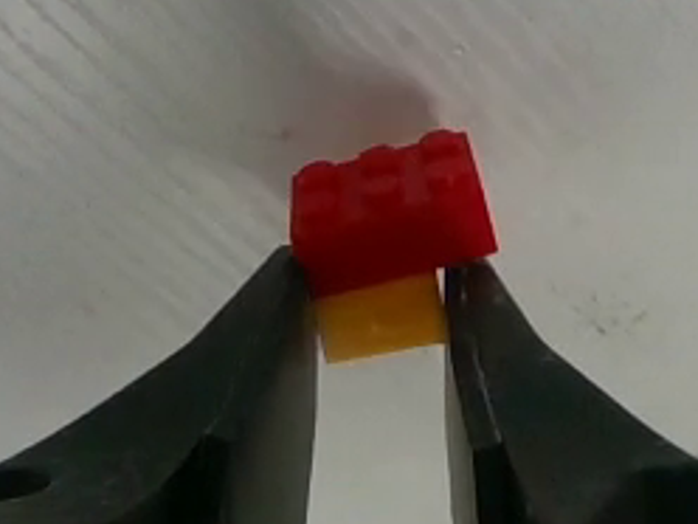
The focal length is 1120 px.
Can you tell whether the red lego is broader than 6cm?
No
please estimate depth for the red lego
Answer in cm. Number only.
13.6
